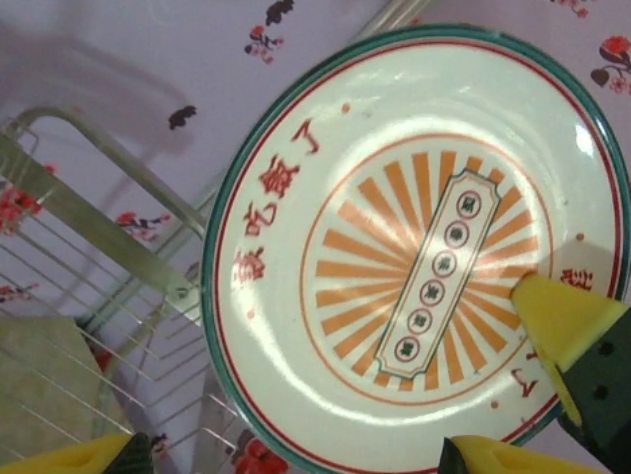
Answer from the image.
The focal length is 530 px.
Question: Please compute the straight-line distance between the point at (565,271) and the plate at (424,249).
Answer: 6.6 centimeters.

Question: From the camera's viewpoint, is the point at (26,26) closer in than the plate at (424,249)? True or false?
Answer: False.

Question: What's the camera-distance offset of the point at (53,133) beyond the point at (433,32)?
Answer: 38.5 centimeters.

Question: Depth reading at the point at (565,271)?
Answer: 23.1 centimeters.

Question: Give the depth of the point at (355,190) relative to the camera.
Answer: 20.2 centimeters.

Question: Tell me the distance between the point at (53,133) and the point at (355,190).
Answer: 48.7 centimeters.

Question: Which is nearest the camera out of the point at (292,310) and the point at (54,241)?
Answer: The point at (292,310).

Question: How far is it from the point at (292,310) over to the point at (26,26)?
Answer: 42.3 centimeters.

